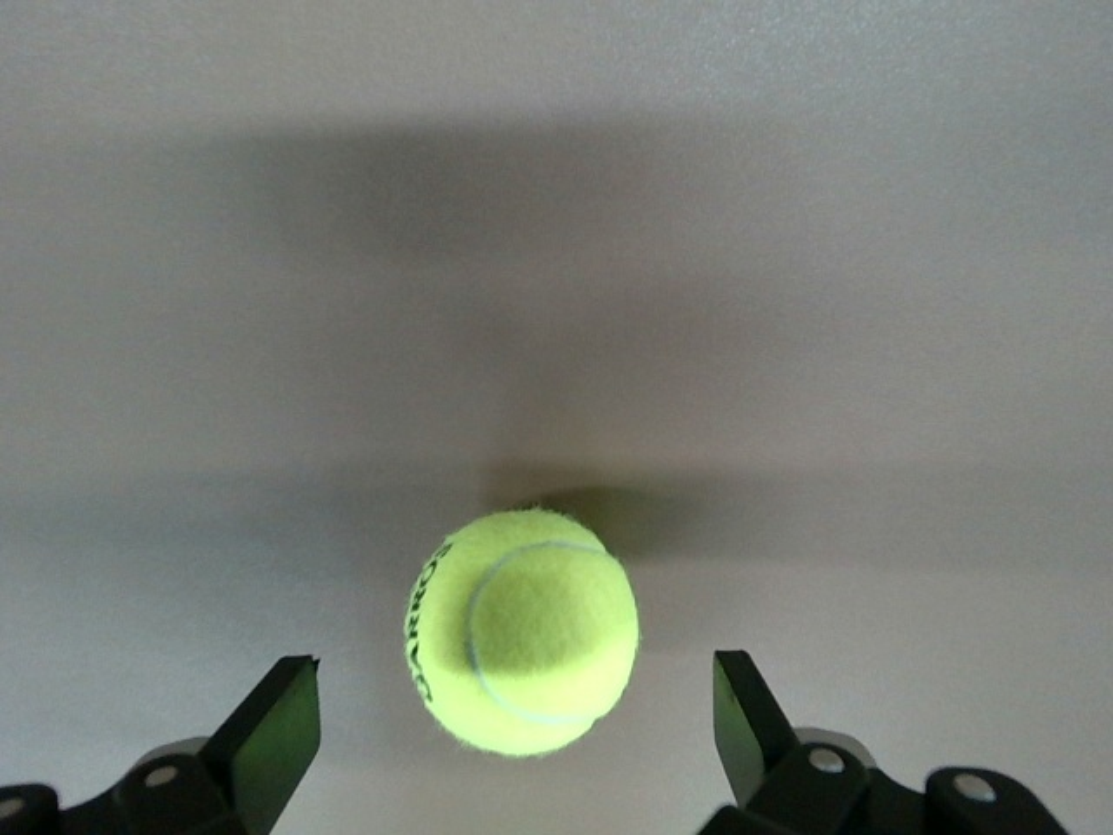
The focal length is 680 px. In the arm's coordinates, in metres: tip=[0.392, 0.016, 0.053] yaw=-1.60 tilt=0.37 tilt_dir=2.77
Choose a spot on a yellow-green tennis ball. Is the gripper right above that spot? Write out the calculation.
Yellow-green tennis ball: pixel (524, 613)
Going straight down, the gripper lands at: (517, 660)
Offset right in the picture ≈ 0.001 m
Offset up in the picture ≈ 0.009 m
Picture right, in the arm's axes = (cos(yaw), sin(yaw)) = (cos(-1.60), sin(-1.60)) = (-0.029, -1.000)
Picture up, in the arm's axes = (-sin(yaw), cos(yaw)) = (1.000, -0.029)
Move = offset right * picture right + offset up * picture up = 0.001 * (-0.029, -1.000) + 0.009 * (1.000, -0.029) = (0.009, -0.001) m
Target = tip + move = (0.392, 0.016) + (0.009, -0.001) = (0.401, 0.015) m
Length of the move = sqrt(0.009^2 + (-0.001)^2) = 0.009 m
Lined up (within 0.02 m)? 0.009 < 0.02, so yes
